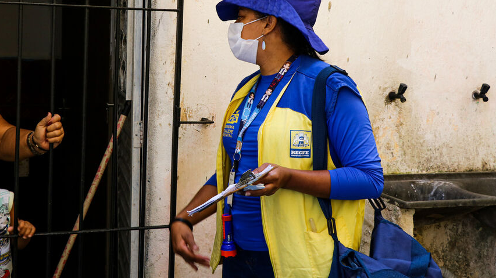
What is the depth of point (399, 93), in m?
3.096
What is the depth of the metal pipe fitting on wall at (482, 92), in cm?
327.0
